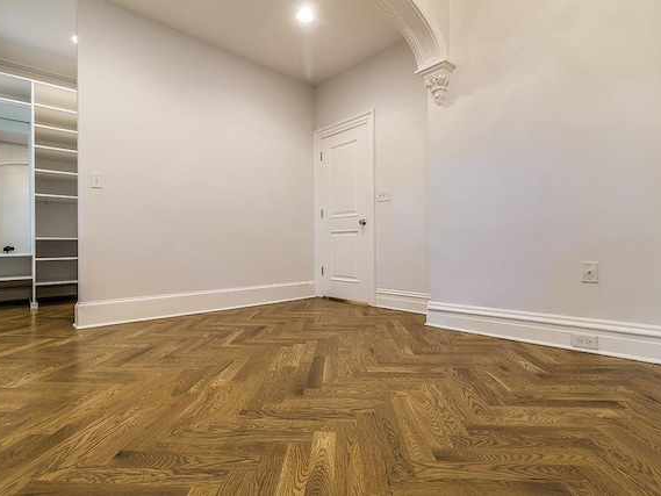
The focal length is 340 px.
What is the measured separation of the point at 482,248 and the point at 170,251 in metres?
2.52

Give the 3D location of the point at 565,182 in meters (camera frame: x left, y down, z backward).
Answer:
(-1.38, -0.38, -2.02)

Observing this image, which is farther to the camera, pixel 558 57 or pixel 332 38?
pixel 332 38

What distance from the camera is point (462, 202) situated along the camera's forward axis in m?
2.46

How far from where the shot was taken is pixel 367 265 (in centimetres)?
352

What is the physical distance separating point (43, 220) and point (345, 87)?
12.1 ft

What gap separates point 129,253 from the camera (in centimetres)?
268

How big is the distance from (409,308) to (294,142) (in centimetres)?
225

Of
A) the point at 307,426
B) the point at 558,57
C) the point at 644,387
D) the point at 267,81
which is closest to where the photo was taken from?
the point at 307,426

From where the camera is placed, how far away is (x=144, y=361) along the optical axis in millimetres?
1731

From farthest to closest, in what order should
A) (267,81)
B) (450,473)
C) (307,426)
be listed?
1. (267,81)
2. (307,426)
3. (450,473)

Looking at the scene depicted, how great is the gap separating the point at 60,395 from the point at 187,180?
210 cm

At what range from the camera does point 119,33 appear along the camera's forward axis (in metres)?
2.64

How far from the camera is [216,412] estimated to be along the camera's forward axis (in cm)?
120

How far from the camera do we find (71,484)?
819 millimetres

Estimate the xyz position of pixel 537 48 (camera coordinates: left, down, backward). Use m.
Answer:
(-1.28, -1.24, -2.13)

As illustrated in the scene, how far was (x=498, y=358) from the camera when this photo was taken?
5.99ft

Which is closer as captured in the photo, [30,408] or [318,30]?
[30,408]

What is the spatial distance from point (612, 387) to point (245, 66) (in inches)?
149

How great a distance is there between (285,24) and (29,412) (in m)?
3.14

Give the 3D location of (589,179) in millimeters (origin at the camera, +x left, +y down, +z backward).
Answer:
(-1459, -387, -1946)

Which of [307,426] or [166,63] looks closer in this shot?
[307,426]

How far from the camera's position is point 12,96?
11.0 feet
